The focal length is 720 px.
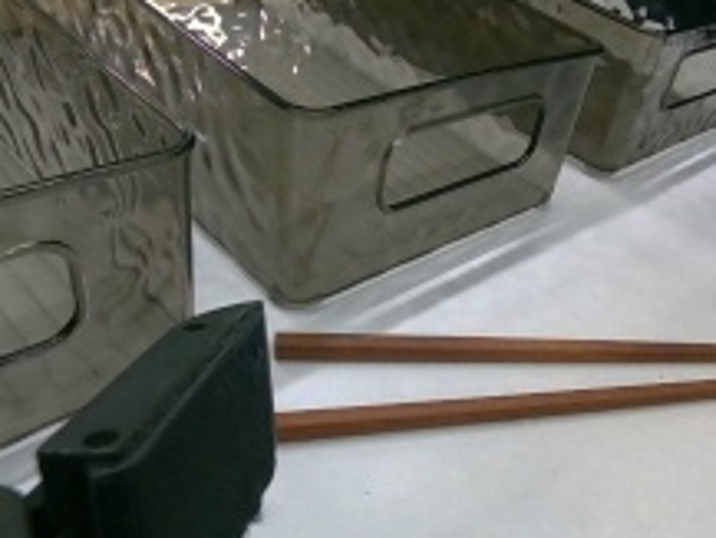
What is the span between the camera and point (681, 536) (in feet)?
0.639

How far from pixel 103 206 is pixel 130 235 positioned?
1.2cm

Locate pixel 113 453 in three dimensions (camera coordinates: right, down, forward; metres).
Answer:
(-0.021, 0.017, 0.068)

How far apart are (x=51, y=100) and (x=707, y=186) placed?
1.014 feet

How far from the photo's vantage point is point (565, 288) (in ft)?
0.926

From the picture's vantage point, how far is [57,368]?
197 mm

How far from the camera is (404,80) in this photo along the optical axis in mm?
390

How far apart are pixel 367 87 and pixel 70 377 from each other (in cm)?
25.0

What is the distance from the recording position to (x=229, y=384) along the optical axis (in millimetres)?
89

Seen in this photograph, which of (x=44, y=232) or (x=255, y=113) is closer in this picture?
(x=44, y=232)

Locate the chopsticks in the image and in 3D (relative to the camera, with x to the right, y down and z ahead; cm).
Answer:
(526, 351), at (6.0, 2.9, 24.7)

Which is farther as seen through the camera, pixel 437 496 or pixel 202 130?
pixel 202 130

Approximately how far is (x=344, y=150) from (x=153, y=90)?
90 millimetres

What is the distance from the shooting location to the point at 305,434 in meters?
0.212

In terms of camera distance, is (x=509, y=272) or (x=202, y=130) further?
(x=509, y=272)

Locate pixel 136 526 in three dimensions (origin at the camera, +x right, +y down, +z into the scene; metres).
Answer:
(-0.020, 0.023, 0.069)

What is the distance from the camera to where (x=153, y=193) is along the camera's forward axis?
0.184 meters

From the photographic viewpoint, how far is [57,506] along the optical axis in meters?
0.071
